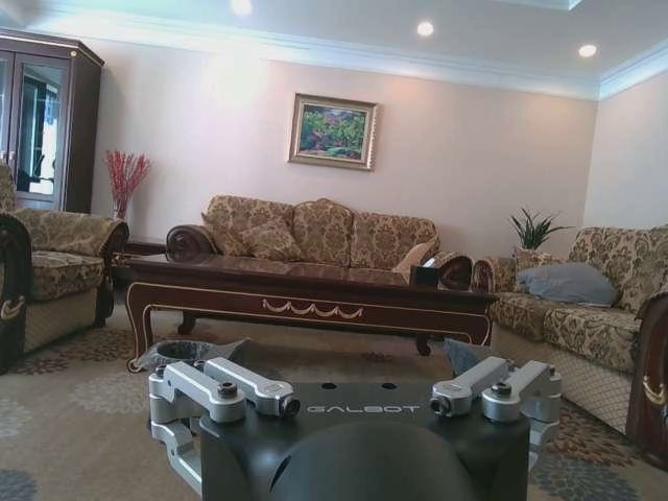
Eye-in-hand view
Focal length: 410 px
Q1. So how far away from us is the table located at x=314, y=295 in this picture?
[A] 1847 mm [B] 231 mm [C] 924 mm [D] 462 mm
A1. A

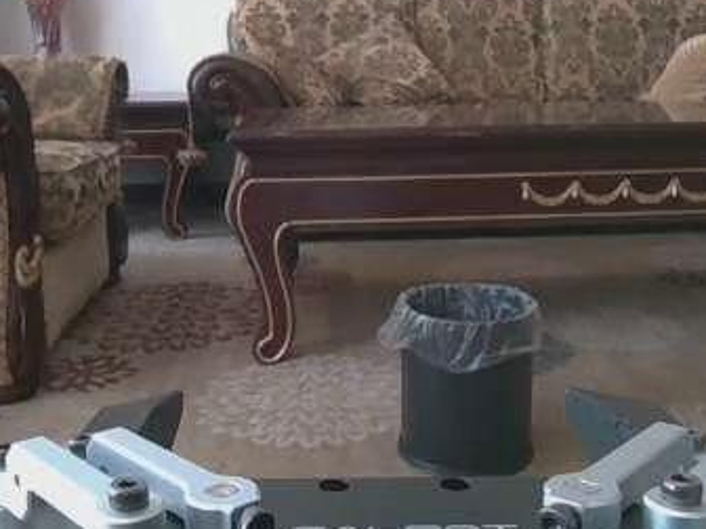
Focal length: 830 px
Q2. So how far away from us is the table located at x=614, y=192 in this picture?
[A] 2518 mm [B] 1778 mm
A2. B

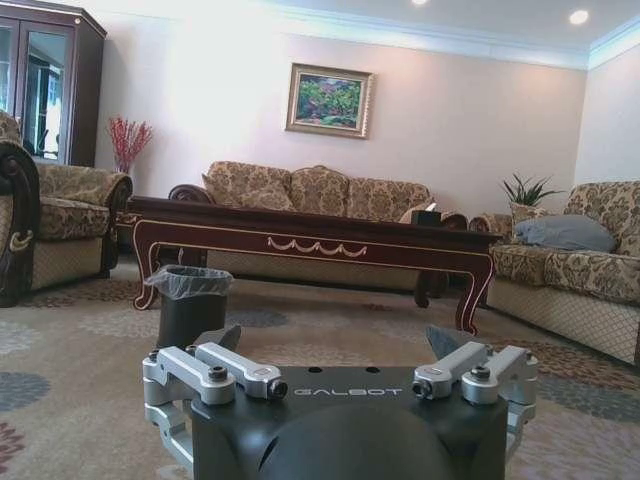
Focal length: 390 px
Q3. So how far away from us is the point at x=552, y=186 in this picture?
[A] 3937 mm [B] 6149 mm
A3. A

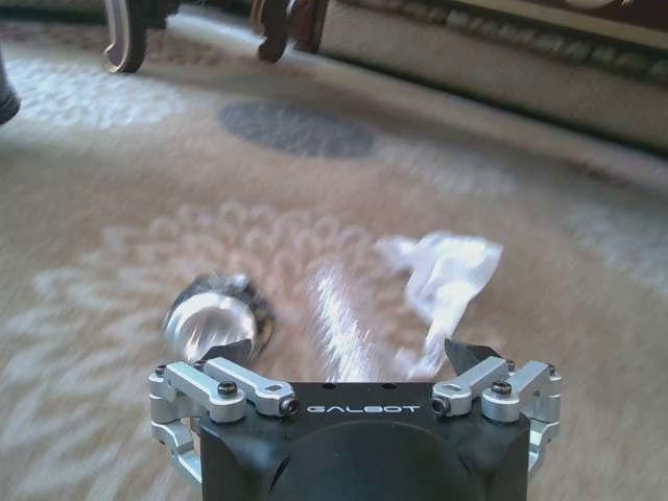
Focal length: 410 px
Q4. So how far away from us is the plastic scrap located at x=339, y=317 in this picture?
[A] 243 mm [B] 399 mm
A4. B

